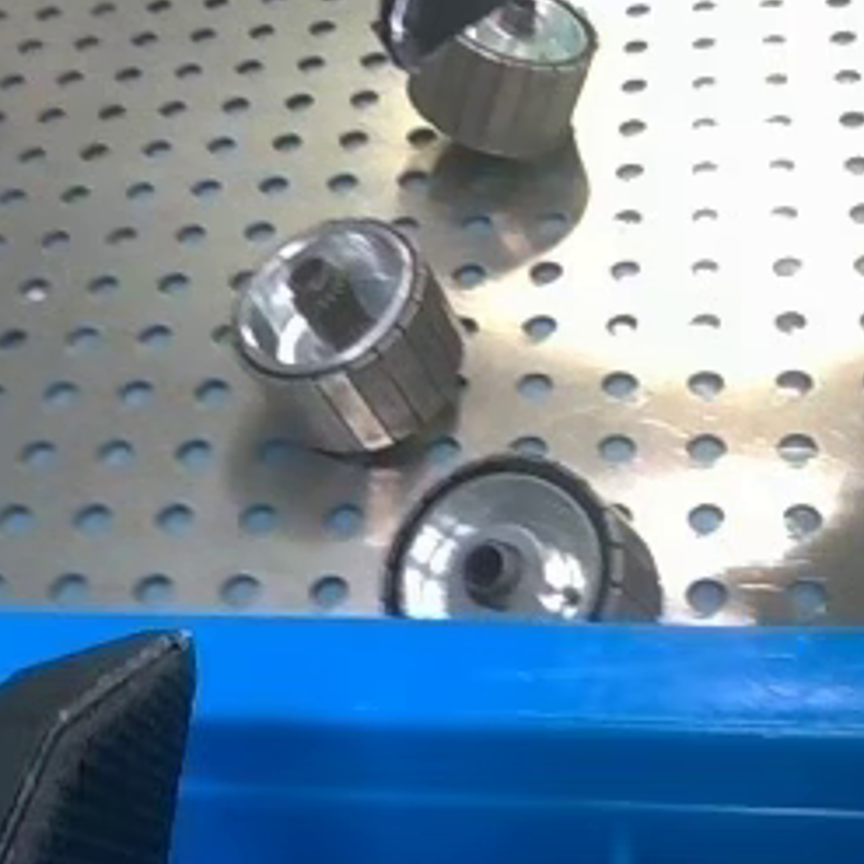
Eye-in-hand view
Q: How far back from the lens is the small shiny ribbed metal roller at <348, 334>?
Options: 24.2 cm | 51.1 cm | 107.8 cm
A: 24.2 cm
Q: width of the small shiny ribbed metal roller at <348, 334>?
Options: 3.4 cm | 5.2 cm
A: 3.4 cm
